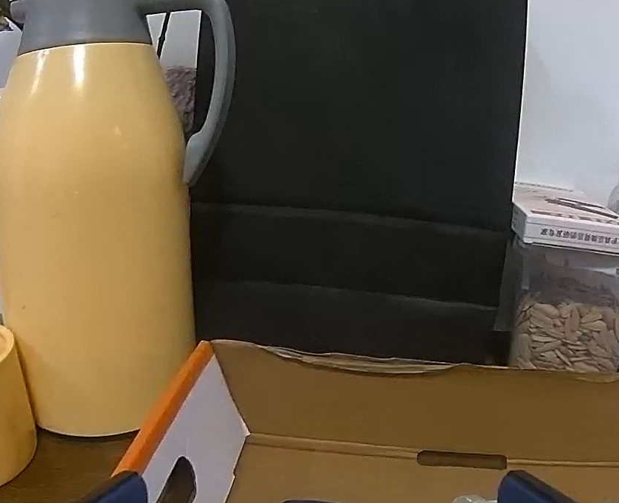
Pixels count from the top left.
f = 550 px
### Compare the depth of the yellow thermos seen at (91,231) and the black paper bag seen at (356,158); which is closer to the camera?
the yellow thermos

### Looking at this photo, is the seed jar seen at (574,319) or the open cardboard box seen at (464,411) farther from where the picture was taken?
the seed jar

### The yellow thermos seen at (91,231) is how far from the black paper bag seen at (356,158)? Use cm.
20.7 cm

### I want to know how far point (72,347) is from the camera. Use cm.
31.4 cm

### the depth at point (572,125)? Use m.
0.486 m

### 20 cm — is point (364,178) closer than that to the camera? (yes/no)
no

